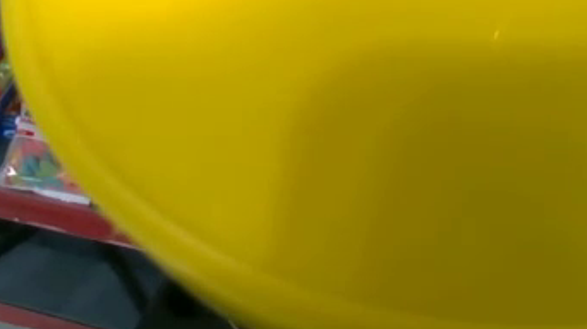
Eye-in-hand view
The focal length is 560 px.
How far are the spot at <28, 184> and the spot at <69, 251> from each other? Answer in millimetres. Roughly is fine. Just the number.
442
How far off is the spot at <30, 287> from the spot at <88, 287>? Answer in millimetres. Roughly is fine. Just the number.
113
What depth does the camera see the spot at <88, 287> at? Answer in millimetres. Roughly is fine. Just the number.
1071
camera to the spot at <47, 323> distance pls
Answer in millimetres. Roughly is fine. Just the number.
1067
